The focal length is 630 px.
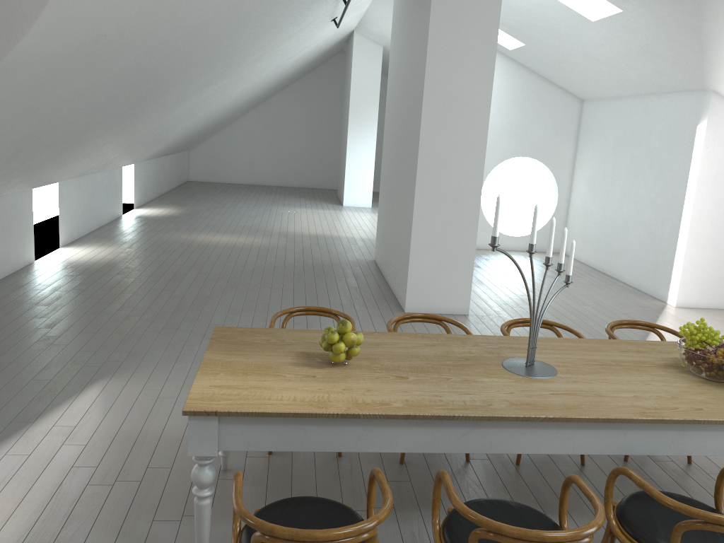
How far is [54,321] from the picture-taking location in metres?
5.65

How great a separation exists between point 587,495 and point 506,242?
8924mm

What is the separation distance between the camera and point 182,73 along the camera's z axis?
6.61 meters

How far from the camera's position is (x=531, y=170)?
17749mm

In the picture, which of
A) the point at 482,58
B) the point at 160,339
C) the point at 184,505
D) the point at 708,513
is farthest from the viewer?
the point at 482,58

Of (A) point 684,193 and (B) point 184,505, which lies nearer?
(B) point 184,505

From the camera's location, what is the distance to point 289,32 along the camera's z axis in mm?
8578

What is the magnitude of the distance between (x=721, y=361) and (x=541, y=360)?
0.81 meters

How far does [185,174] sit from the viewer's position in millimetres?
18412

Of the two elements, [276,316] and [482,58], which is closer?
[276,316]

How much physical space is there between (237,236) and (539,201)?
10456 millimetres

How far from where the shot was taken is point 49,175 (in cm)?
750

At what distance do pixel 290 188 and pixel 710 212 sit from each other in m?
13.0

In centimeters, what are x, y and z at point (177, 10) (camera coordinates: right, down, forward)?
(-128, -167, 432)

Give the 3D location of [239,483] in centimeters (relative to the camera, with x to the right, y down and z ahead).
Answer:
(-41, 77, 209)

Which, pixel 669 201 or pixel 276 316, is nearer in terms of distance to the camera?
pixel 276 316

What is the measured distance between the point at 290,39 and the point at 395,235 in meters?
3.78

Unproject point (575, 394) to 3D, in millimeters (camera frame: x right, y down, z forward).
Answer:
(950, 630, 2792)

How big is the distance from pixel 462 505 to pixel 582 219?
9.04 metres

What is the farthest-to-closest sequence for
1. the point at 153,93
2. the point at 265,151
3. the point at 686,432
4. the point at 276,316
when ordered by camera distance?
the point at 265,151 → the point at 153,93 → the point at 276,316 → the point at 686,432

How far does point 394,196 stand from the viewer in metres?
7.77

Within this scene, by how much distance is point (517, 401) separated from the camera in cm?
267

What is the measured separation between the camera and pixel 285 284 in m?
7.52
